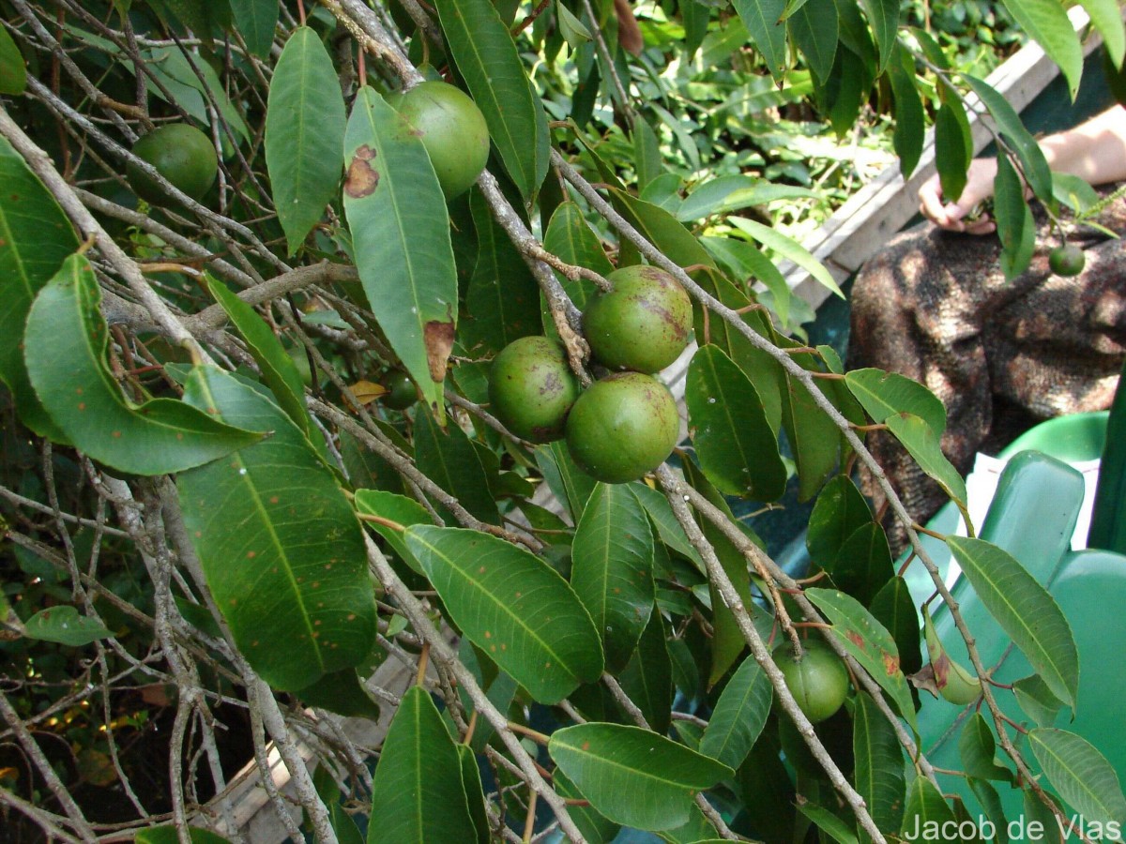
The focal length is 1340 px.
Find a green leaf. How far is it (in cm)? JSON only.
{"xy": [402, 241], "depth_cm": 40.3}
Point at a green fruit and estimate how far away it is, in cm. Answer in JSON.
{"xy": [447, 131], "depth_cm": 43.6}
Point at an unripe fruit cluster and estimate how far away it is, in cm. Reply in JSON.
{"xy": [613, 401], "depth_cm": 43.3}
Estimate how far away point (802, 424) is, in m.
0.562
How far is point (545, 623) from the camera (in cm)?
42.6
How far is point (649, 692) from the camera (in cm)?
53.4
